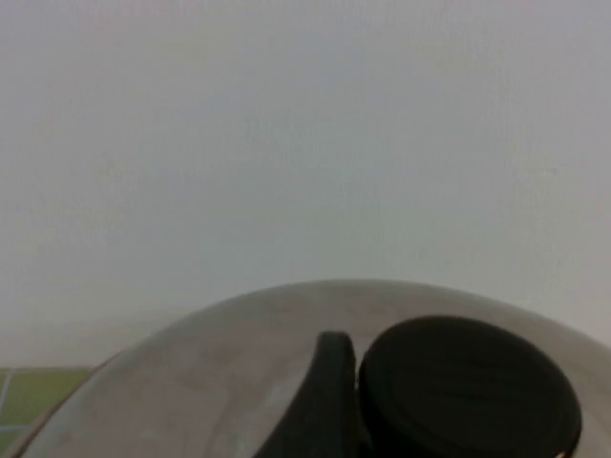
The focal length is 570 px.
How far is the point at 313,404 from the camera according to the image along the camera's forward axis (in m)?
0.084

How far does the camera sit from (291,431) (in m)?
0.077

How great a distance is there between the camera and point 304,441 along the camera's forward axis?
74 millimetres
